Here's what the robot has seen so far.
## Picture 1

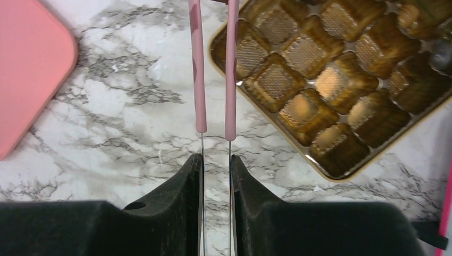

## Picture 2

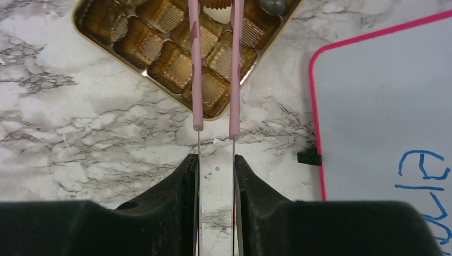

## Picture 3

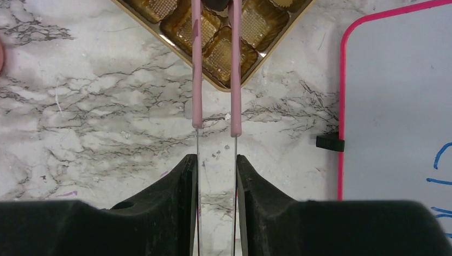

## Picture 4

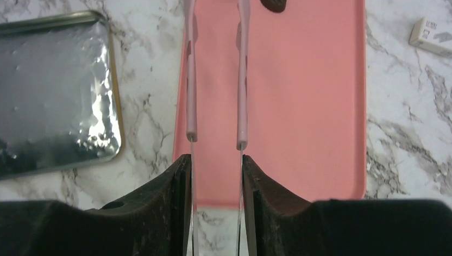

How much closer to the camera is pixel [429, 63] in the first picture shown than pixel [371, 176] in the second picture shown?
5.3 cm

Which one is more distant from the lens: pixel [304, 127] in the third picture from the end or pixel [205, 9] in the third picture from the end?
Pixel [304, 127] in the third picture from the end

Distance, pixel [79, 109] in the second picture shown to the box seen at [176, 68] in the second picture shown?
13.4 cm

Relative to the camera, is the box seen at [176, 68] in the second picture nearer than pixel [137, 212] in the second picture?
No

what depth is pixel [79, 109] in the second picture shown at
29.8 cm

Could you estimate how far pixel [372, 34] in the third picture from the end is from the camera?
23.0 cm

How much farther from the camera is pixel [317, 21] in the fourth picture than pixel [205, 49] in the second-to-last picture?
4.6 cm

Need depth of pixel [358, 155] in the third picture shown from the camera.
25.7 cm

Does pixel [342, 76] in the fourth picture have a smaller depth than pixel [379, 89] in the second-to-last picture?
No

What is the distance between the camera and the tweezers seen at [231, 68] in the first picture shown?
13.5 cm

